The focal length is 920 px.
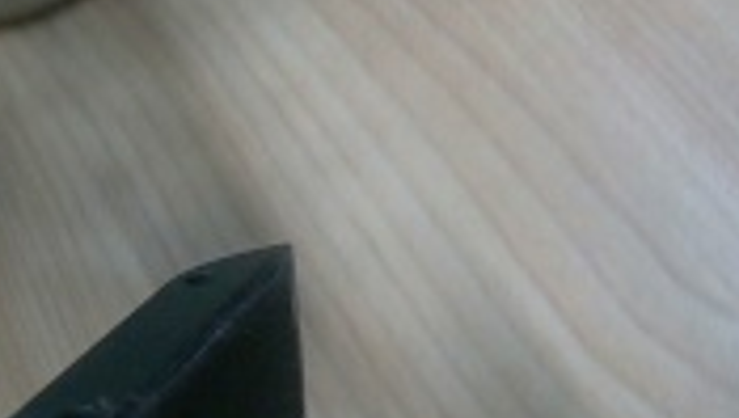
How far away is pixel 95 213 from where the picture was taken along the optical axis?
0.191 m

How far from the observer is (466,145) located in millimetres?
171

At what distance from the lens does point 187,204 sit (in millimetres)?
185

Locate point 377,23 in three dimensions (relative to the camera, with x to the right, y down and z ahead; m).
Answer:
(0.003, -0.038, 0.195)

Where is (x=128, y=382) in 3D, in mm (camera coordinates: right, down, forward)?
(-17, 13, 72)

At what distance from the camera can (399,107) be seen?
181 mm

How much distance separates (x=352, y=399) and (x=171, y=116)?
78 mm

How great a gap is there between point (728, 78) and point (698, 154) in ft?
0.057

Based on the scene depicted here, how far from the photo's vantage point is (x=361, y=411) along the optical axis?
0.150 m

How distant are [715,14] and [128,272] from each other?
12.0cm

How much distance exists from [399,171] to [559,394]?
0.054 m

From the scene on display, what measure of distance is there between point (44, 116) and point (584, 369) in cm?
12.9

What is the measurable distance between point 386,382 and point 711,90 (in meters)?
0.078

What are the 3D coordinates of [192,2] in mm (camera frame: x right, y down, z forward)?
(-37, -45, 216)

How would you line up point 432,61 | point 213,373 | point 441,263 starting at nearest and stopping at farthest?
point 213,373 → point 441,263 → point 432,61

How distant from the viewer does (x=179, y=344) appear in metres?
0.078

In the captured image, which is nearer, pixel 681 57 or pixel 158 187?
pixel 681 57

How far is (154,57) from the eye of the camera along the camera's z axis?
0.690ft

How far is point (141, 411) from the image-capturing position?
0.069 metres

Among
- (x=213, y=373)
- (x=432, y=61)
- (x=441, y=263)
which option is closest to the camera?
(x=213, y=373)

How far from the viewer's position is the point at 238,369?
0.084m

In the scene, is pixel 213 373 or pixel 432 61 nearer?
pixel 213 373
